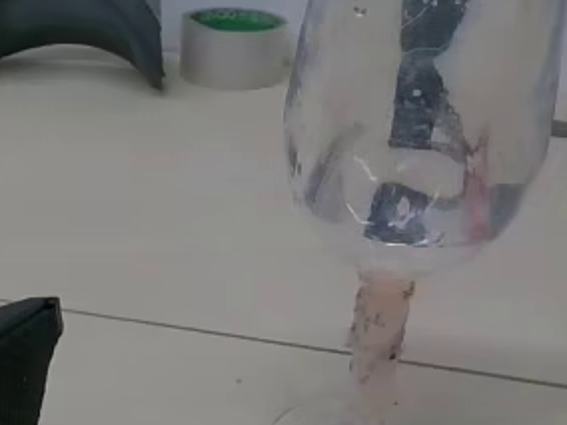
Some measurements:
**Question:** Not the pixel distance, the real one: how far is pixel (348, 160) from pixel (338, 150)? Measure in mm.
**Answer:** As the crow flies, pixel (348, 160) to pixel (338, 150) is 3 millimeters.

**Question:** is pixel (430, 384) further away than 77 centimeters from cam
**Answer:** No

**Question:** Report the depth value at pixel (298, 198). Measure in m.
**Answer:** From where the picture was taken, pixel (298, 198) is about 0.216 meters away.

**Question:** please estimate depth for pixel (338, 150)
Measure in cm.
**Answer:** In this image, the depth of pixel (338, 150) is roughly 19.5 centimeters.

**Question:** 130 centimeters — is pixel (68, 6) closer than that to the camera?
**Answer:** Yes

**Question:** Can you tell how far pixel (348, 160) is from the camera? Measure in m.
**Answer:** The camera is separated from pixel (348, 160) by 0.195 meters.

